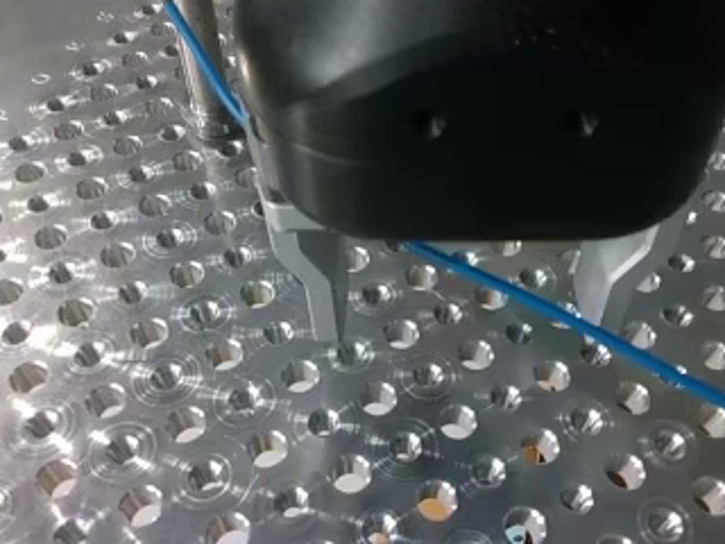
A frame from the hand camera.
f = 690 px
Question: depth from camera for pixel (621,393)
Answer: The depth is 0.170 metres.

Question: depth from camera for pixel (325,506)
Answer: The depth is 0.151 metres.

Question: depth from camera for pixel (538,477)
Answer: The depth is 0.155 metres.

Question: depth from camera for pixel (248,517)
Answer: The depth is 0.150 metres.

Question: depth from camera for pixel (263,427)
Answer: The depth is 0.163 metres.

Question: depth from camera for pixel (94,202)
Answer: The depth is 0.207 metres.

